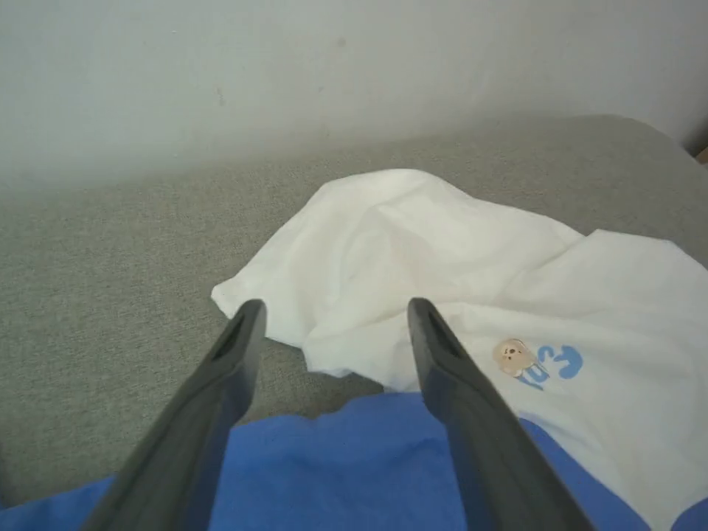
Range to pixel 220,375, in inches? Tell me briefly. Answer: The camera sees pixel 220,375 at a depth of 3.0 in.
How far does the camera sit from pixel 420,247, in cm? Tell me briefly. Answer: In this image, the depth of pixel 420,247 is roughly 24.3 cm.
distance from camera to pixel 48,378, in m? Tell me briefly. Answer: The camera is separated from pixel 48,378 by 0.186 m.
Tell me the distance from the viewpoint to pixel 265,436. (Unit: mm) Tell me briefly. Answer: Pixel 265,436 sits 171 mm from the camera.
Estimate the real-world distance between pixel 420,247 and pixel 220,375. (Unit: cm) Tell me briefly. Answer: The distance from pixel 420,247 to pixel 220,375 is 18.5 cm.
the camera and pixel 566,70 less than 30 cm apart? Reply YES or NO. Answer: NO.
